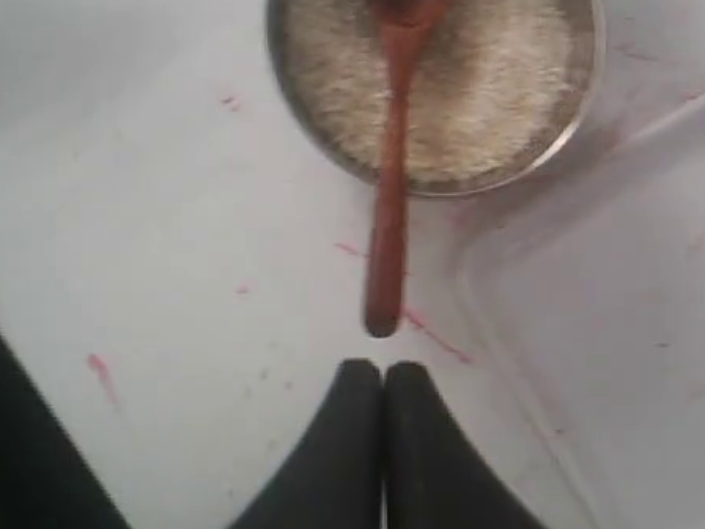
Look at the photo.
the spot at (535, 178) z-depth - 0.376 metres
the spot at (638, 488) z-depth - 0.365 metres
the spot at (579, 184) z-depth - 0.375 metres
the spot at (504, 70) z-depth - 0.334 metres
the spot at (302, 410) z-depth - 0.369 metres
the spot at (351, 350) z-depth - 0.371 metres
